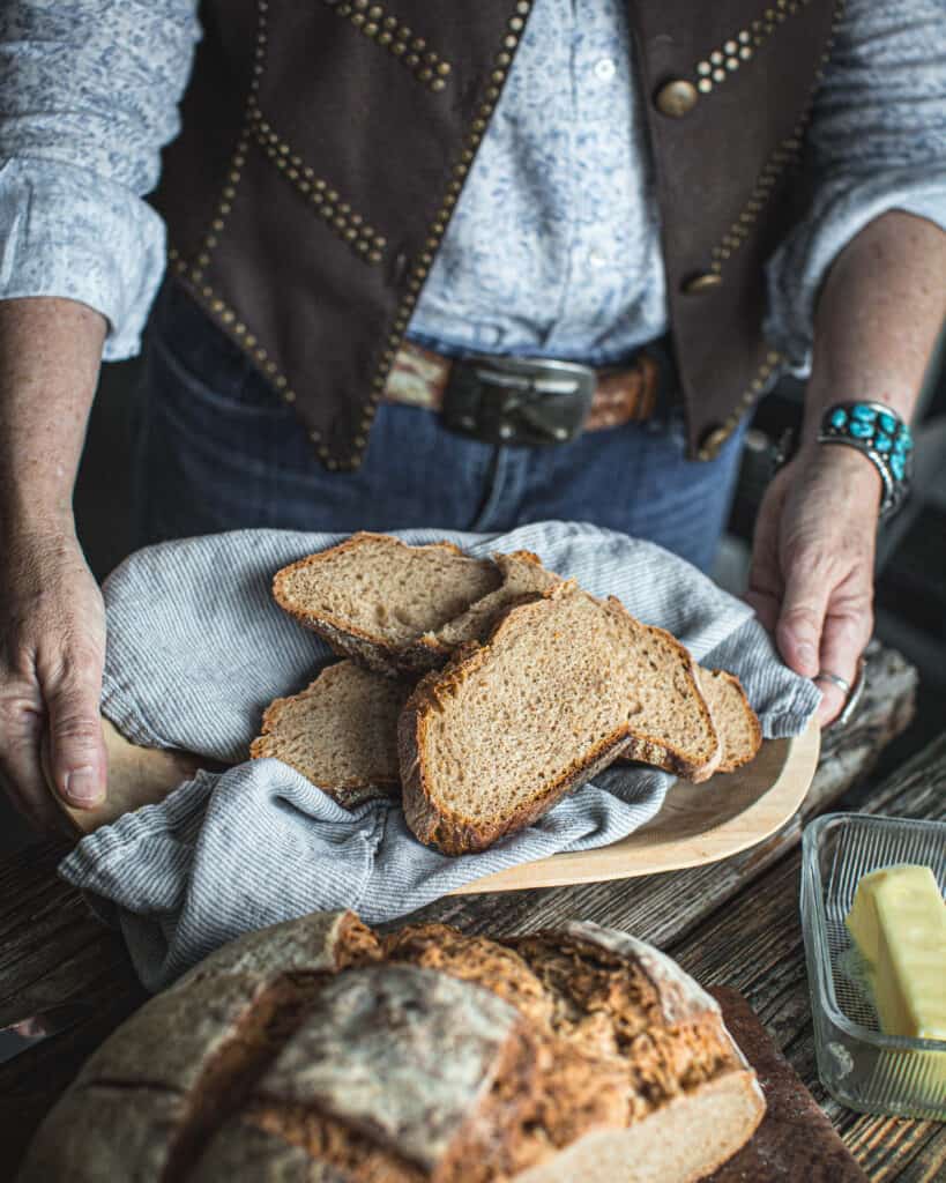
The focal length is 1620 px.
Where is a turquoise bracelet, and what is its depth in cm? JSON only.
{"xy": [874, 445], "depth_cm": 95.1}
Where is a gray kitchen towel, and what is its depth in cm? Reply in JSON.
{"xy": [291, 824], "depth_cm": 72.6}
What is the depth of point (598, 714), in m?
0.79
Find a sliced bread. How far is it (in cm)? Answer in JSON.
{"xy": [545, 718], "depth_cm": 79.0}
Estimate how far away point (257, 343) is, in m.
0.99
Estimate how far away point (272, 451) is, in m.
1.06
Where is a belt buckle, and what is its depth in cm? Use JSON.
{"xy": [518, 399], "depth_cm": 100.7}
